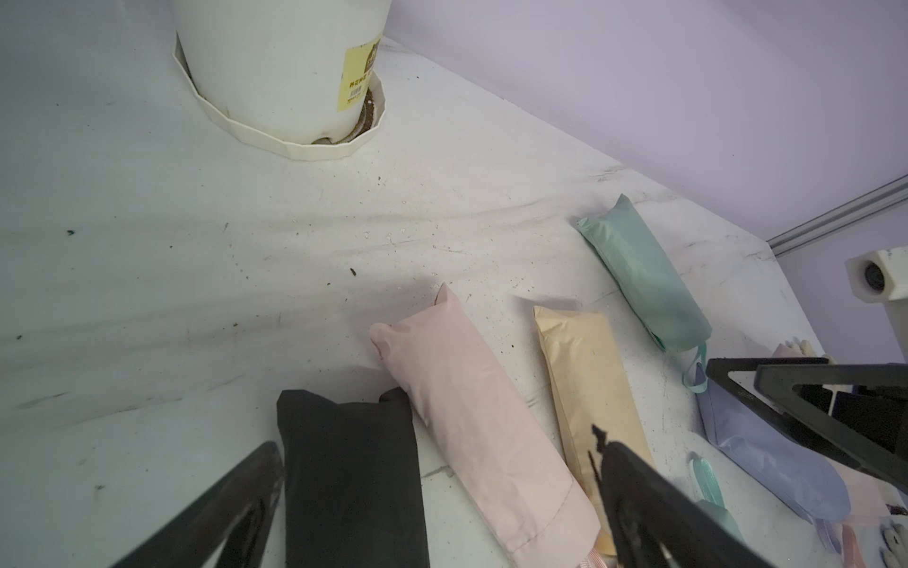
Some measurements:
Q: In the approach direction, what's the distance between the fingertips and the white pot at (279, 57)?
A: About 17.1 cm, forward only.
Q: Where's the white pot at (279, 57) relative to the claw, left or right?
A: Easy: left.
